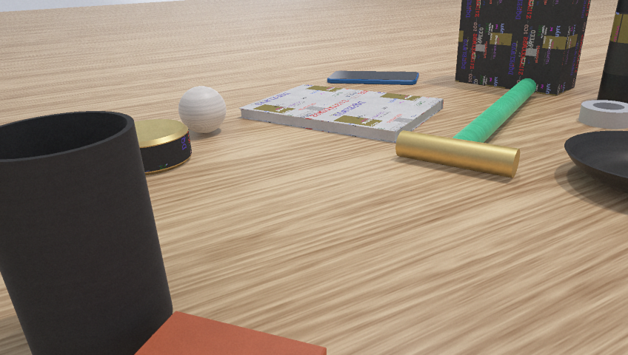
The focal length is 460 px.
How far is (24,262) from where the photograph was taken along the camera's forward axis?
0.20 metres

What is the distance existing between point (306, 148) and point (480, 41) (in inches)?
15.22

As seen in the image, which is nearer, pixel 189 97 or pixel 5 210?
pixel 5 210

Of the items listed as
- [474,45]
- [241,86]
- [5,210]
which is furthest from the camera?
[241,86]

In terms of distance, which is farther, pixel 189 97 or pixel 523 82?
pixel 523 82

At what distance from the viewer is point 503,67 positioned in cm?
69.8

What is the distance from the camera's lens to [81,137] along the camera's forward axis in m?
0.25

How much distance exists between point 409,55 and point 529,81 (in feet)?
1.35

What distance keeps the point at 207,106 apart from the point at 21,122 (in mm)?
308

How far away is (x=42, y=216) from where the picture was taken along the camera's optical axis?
188mm

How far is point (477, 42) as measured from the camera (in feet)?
2.35

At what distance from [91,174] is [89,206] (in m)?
0.01

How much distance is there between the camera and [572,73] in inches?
26.52

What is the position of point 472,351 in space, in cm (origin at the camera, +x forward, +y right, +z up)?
(22.6, 7.8, -8.6)

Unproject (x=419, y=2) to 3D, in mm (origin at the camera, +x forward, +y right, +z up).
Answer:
(2679, 618, 1026)

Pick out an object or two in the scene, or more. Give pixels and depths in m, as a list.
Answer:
- phone [374, 78]: 0.780 m
- mug [80, 234]: 0.196 m
- book [345, 111]: 0.579 m

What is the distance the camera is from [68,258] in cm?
19.8

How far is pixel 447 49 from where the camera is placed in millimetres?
1079
